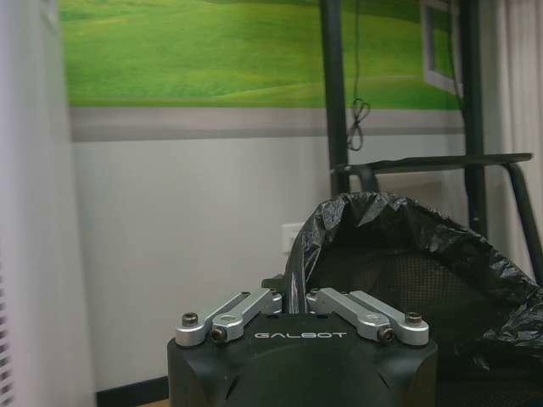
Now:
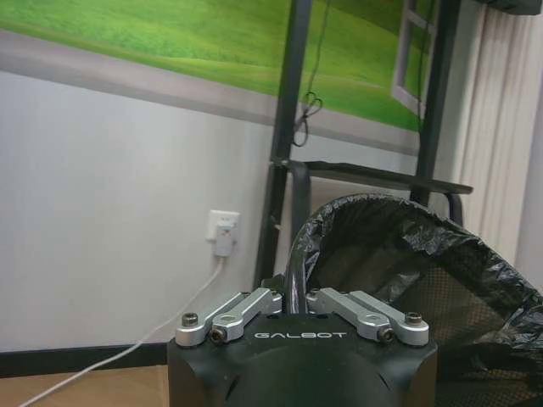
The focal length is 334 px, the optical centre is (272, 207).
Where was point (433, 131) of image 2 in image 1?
[476, 107]
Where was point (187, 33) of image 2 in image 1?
[232, 70]
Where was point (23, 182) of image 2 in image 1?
[121, 233]
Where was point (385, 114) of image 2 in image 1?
[423, 100]
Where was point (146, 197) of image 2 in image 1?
[224, 225]
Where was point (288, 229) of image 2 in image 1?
hidden
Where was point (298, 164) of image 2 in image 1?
[361, 168]
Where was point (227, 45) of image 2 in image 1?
[268, 72]
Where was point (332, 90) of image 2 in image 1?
[369, 90]
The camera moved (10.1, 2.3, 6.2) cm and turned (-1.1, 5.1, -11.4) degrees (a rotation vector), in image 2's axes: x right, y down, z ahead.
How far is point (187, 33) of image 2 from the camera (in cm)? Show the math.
In image 1: (232, 70)
Lens distortion: small
Without the rotation = (232, 70) rotated by (1.1, -5.1, 11.4) degrees = (230, 53)
Parallax in x = 230 - 187 = 43 px
Pixels from centre = 230 - 272 = -42 px
Depth = (focal length × move right - pixels from centre × move ahead) / parallax = (334 × 10.1 - (-42) × 6.2) / 43 = (3373.4 - (-260.4)) / 43 = 3633.8 / 43 = 84.5 cm
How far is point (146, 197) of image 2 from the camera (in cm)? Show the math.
In image 1: (224, 225)
Lens distortion: small
Without the rotation = (224, 225) rotated by (1.1, -5.1, 11.4) degrees = (191, 206)
Parallax in x = 191 - 146 = 45 px
Pixels from centre = 191 - 272 = -81 px
Depth = (focal length × move right - pixels from centre × move ahead) / parallax = (334 × 10.1 - (-81) × 6.2) / 45 = (3373.4 - (-502.2)) / 45 = 3875.6 / 45 = 86.1 cm
